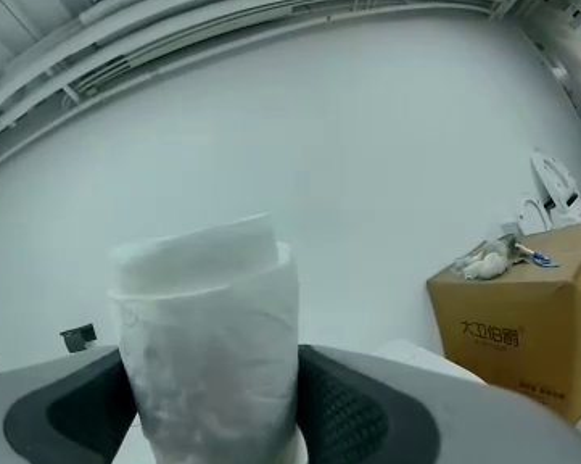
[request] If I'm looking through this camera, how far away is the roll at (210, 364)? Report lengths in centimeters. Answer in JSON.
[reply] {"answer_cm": 7.2}
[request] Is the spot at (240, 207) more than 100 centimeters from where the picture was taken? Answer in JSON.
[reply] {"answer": true}
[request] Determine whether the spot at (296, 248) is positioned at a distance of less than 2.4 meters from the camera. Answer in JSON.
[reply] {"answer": true}
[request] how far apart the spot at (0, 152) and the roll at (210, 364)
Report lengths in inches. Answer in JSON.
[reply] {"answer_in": 99.0}
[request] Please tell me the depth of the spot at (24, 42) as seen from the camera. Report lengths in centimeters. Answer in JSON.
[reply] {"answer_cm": 66.3}
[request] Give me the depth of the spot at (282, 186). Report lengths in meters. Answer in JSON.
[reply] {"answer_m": 1.361}
